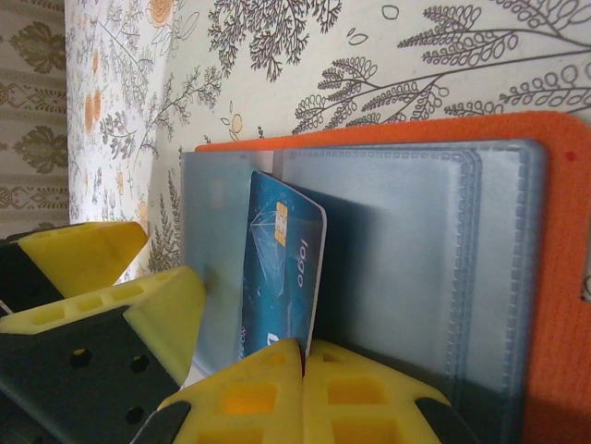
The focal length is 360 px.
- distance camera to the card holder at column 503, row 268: 6.4 centimetres.
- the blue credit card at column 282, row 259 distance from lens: 10.0 centimetres.
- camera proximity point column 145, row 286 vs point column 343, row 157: Point column 343, row 157.
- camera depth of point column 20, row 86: 49.7 centimetres.
